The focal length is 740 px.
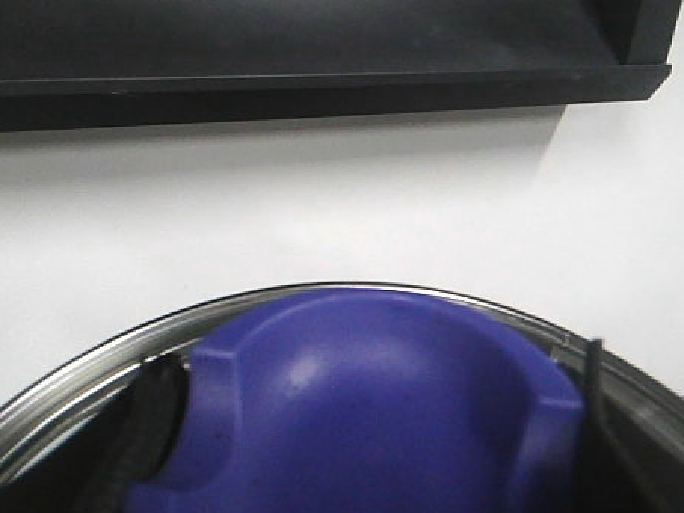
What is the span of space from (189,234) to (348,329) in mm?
304

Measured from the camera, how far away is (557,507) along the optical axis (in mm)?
103

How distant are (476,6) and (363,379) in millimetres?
327

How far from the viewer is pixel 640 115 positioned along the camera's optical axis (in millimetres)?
519

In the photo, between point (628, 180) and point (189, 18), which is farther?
point (628, 180)

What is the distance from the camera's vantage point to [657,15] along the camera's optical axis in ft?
1.331

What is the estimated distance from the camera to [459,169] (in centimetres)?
47.4

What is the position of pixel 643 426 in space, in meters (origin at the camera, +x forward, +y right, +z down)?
(0.095, 0.038, 0.021)

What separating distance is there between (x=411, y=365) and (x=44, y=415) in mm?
84

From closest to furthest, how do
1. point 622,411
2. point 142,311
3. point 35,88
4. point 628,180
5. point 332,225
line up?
point 622,411
point 35,88
point 142,311
point 332,225
point 628,180

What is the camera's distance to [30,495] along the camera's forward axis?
7.6 cm

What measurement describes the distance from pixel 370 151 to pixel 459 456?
0.344m

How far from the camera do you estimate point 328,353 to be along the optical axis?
0.116 metres

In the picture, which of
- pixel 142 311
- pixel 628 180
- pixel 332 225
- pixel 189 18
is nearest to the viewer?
pixel 189 18

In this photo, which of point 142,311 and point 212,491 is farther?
point 142,311

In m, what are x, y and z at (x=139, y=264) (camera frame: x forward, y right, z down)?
(0.403, -0.108, 0.004)

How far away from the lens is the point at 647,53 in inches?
16.41

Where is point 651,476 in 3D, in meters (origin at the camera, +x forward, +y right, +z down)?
(0.082, 0.034, 0.024)

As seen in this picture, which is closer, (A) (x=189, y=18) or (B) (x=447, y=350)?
(B) (x=447, y=350)

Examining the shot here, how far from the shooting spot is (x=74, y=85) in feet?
0.966

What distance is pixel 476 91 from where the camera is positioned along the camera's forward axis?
0.384m

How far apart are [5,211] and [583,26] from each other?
32.7cm

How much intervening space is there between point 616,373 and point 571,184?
1.247 feet
